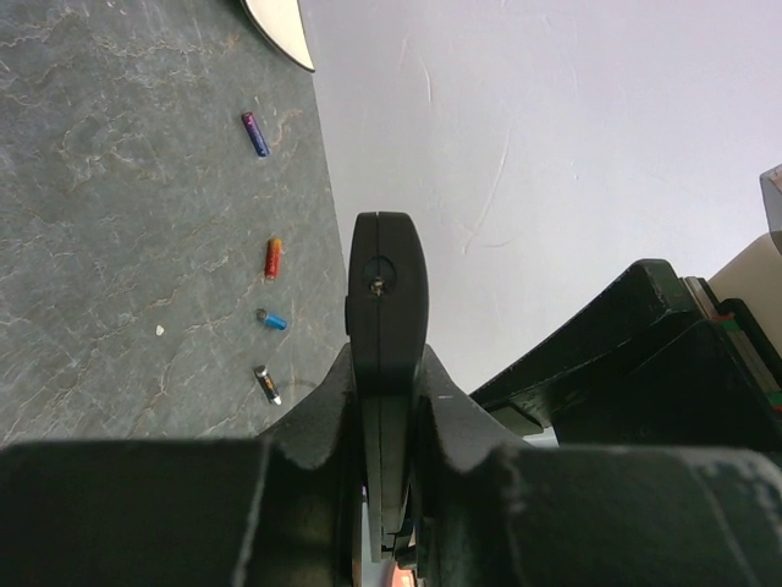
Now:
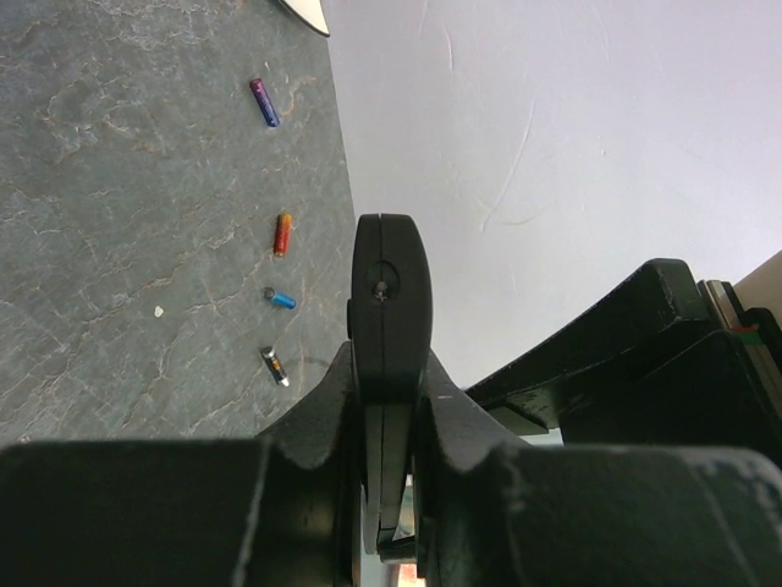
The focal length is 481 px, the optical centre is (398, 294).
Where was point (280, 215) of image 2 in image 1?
[270, 240]
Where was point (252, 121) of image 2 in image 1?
[244, 152]
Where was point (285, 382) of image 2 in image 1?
[277, 400]
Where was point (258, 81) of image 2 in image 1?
[249, 114]
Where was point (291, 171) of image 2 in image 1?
[280, 199]
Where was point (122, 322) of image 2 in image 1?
[127, 339]
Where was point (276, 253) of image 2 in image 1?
[267, 276]
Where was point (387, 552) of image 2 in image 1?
moved
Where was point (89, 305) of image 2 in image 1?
[98, 323]
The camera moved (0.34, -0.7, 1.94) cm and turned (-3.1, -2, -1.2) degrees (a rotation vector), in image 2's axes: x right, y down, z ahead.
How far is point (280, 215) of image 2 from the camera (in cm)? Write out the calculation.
Same point in image 1: (270, 240)
Lens distortion: small
With the camera's turn undone = (270, 240) rotated by (3.1, 2, 1.2) degrees = (288, 212)
Parallax in x = 288 - 280 = 8 px, too small to triangulate
Estimated depth ≈ 44.5 cm
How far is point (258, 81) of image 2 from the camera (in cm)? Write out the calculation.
Same point in image 1: (249, 114)
Lens distortion: small
With the camera's turn undone = (249, 114) rotated by (3.1, 2, 1.2) degrees = (268, 83)
Parallax in x = 268 - 258 = 10 px
Pixels from centre = 268 - 398 = -130 px
Depth = (focal length × move right - pixels from centre × move ahead) / parallax = (481 × 0.34 - (-130) × 1.94) / 10 = (163.54 - (-252.2)) / 10 = 415.74 / 10 = 41.6 cm
